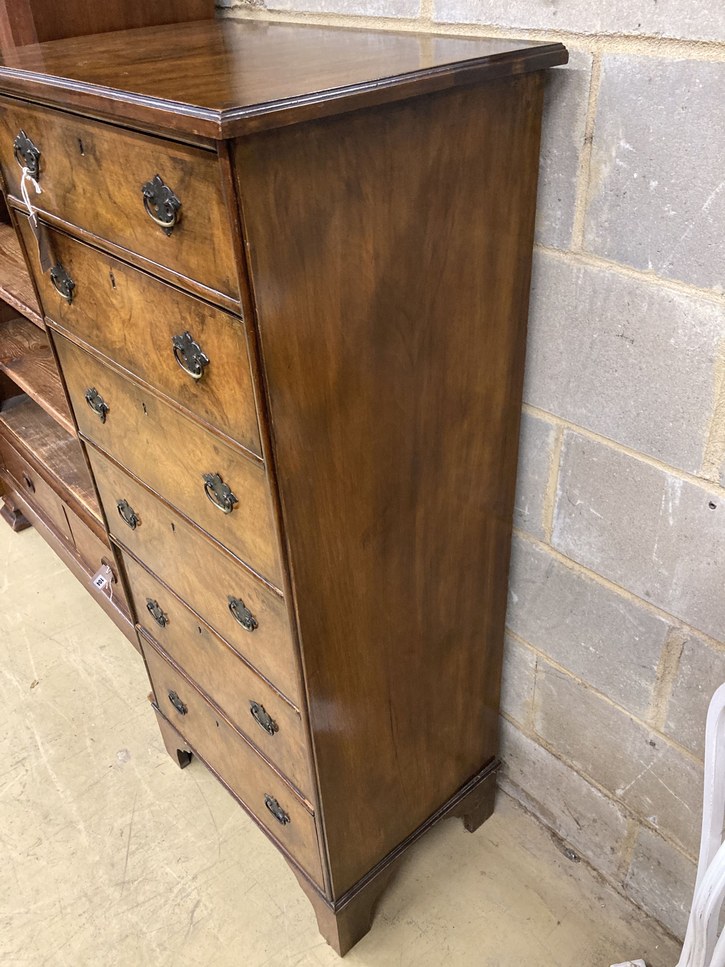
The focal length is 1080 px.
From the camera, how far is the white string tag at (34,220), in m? 1.37 metres
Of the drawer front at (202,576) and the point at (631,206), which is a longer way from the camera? the drawer front at (202,576)
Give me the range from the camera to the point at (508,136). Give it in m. 1.26 metres
